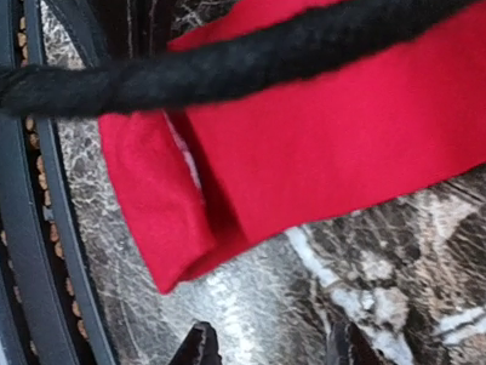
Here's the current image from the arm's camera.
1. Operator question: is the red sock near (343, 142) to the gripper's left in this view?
no
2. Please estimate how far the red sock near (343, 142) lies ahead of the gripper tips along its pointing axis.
Something like 0.066 meters.
